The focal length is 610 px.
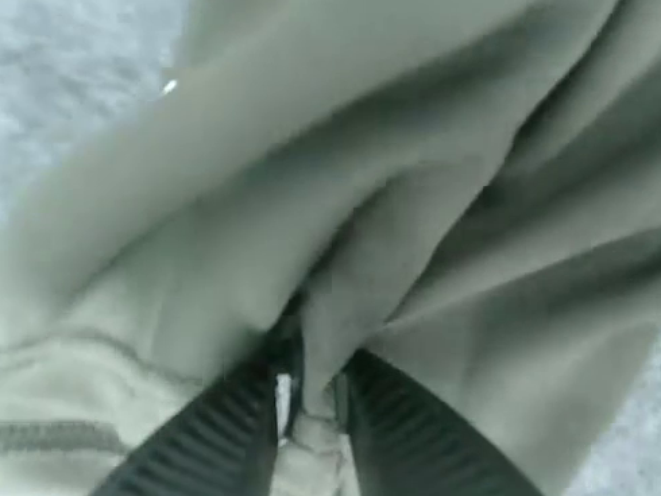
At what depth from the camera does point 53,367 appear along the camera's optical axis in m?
0.13

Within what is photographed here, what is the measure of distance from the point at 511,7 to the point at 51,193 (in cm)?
8.9

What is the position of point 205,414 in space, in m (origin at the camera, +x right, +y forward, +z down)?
(-0.021, 0.106, 0.029)

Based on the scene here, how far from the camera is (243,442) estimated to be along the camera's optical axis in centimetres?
10.0

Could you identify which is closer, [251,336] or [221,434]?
[221,434]

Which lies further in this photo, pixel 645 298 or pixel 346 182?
pixel 645 298

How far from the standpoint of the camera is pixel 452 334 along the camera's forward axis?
0.14m

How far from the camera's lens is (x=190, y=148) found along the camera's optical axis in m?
0.11

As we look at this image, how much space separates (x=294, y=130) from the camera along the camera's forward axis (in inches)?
4.38

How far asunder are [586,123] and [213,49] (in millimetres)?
71

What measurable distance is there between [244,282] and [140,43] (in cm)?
4.8

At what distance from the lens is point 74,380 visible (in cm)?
13.2

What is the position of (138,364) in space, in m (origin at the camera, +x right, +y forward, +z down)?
(-0.041, 0.131, 0.025)

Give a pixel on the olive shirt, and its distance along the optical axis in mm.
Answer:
(462, 157), 115 mm

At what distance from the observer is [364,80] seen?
0.354ft

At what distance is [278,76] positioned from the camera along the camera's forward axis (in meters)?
0.10

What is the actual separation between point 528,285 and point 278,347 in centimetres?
5.7
